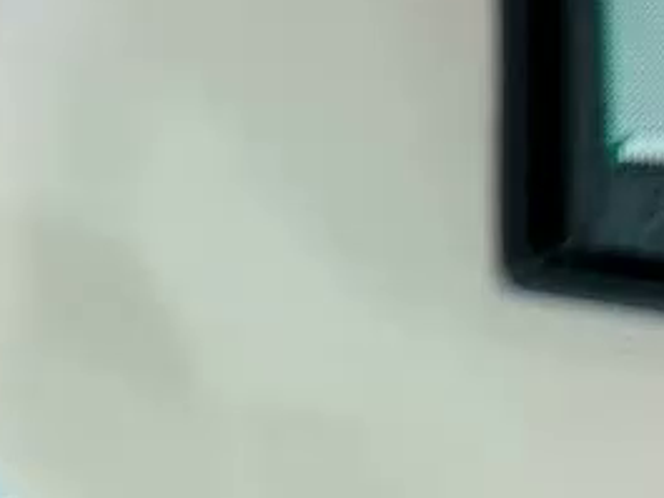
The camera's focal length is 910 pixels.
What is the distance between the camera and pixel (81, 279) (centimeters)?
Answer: 49.6 cm
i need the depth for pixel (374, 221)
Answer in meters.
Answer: 0.361 m
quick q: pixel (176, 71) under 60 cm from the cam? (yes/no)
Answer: yes
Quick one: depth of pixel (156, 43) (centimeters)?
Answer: 43.2 cm
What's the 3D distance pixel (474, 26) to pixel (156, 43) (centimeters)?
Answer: 17.7 cm
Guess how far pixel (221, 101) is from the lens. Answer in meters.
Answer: 0.408 m
